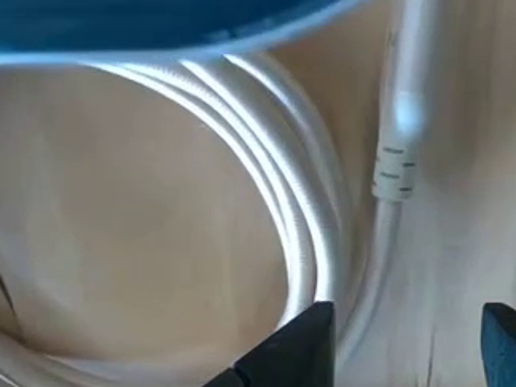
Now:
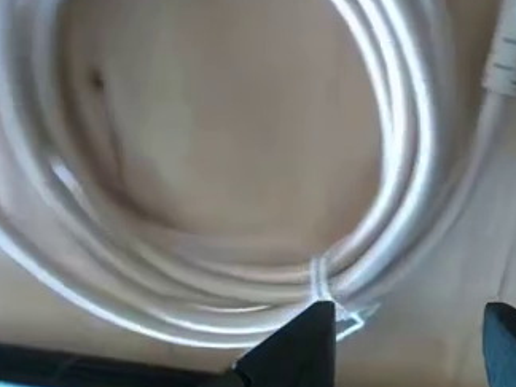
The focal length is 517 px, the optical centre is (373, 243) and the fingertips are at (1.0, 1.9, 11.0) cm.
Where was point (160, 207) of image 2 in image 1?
[58, 340]
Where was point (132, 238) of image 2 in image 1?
[12, 370]
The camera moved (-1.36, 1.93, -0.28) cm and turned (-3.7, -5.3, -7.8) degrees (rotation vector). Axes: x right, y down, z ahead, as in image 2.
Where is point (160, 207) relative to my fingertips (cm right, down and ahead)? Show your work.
Match in image 1: (58, 340)
Lens distortion: small
With the camera's turn undone = (58, 340) rotated by (3.7, 5.3, 7.8) degrees = (115, 264)
Parallax in y = 264 − 207 = 57 px
Pixels from centre = 264 − 243 = 21 px
Depth = (focal length × move down − pixels from centre × move ahead) ÷ parallax = (517 × 1.93 − 21 × (-0.28)) ÷ 57 = (997.81 − (-5.88)) ÷ 57 = 1003.69 ÷ 57 = 17.6 cm
Right of the camera = (x − centre x) × depth ÷ focal length = (160 − 373) × 17.6 ÷ 517 = -7.3 cm
Down from the camera = (y − centre y) × depth ÷ focal length = (207 − 243) × 17.6 ÷ 517 = -1.2 cm
Offset = (right, down, depth) − fingertips = (-7.3, -1.2, 17.6) − (1.0, 1.9, 11.0) = (-8.3, -3.1, 6.6) cm
Between the fingers? no
